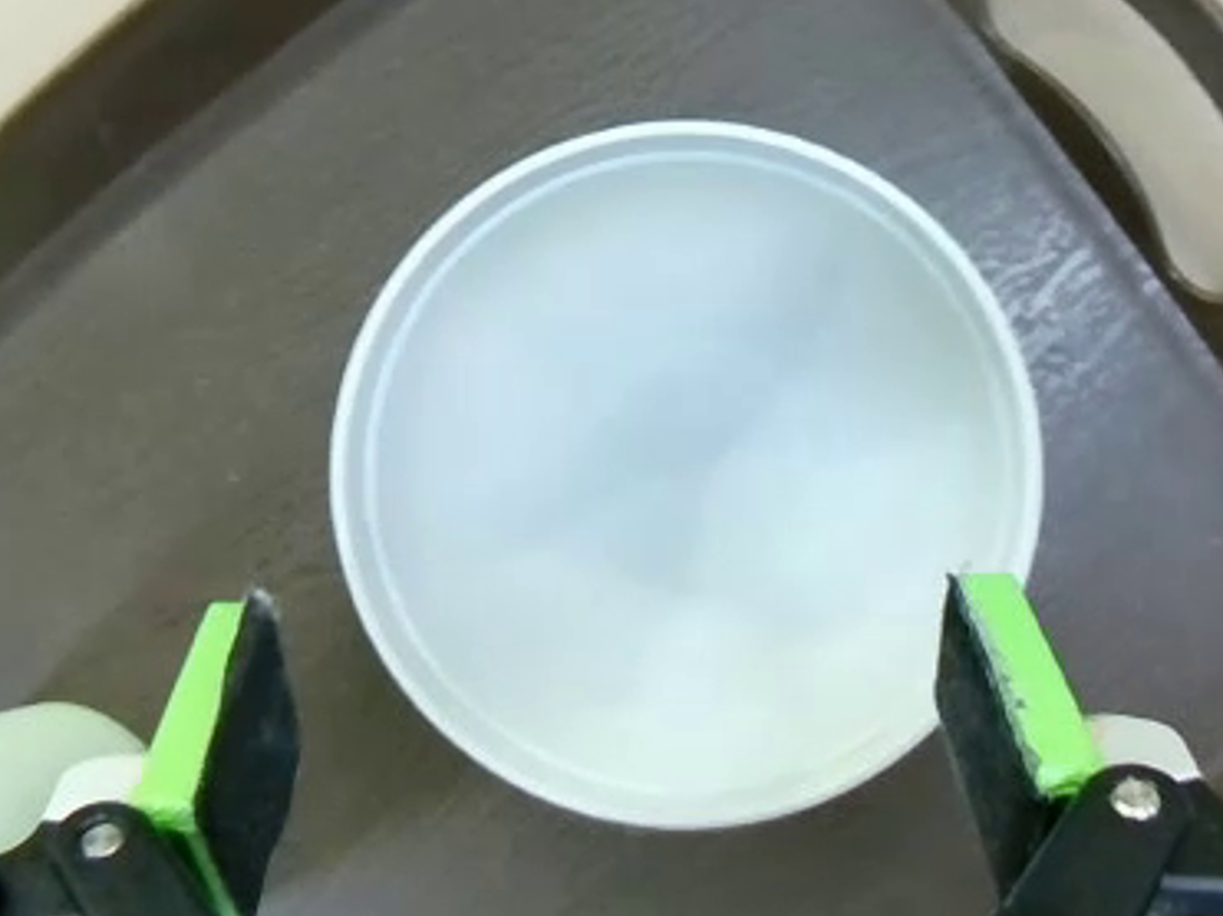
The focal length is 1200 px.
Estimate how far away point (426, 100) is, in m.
0.252
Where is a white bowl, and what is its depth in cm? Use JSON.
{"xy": [690, 413], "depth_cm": 23.2}
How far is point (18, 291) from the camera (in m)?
0.254
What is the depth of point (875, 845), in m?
0.229
